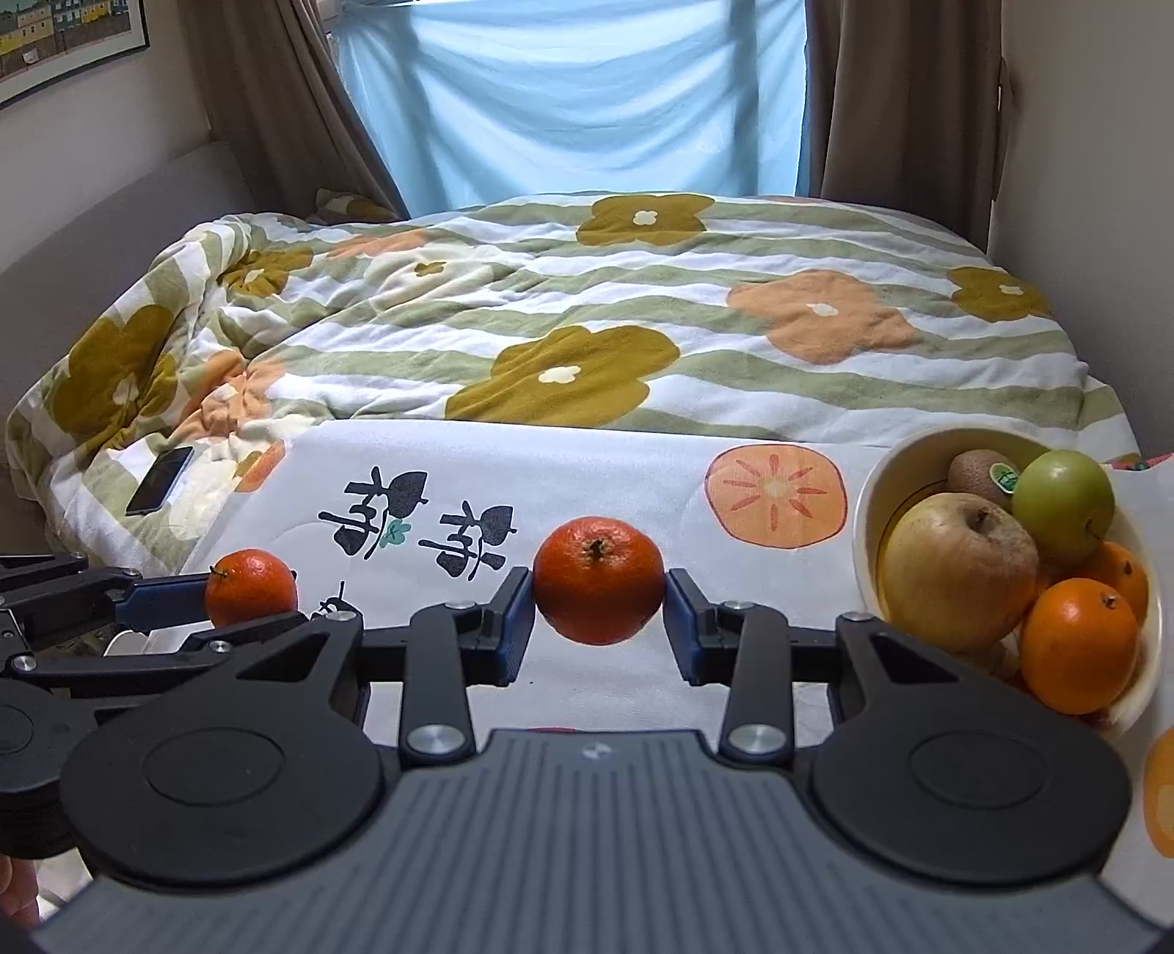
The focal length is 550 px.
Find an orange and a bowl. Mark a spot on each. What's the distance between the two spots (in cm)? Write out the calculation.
Orange: pixel (596, 571), depth: about 12.7 cm
Bowl: pixel (910, 472), depth: about 26.3 cm
Gap across the image: about 17.3 cm
Depth gap = 26.3 - 12.7 = 13.6 cm
Straight-line distance = sqrt(gap across the image^2 + depth gap^2) = sqrt(17.3^2 + 13.6^2) = 22.0 cm
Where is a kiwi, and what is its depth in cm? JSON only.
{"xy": [972, 468], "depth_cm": 24.0}
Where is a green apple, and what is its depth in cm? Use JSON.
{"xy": [1062, 501], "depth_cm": 17.2}
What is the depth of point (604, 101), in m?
1.268
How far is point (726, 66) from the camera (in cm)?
115.6
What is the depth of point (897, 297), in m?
0.786
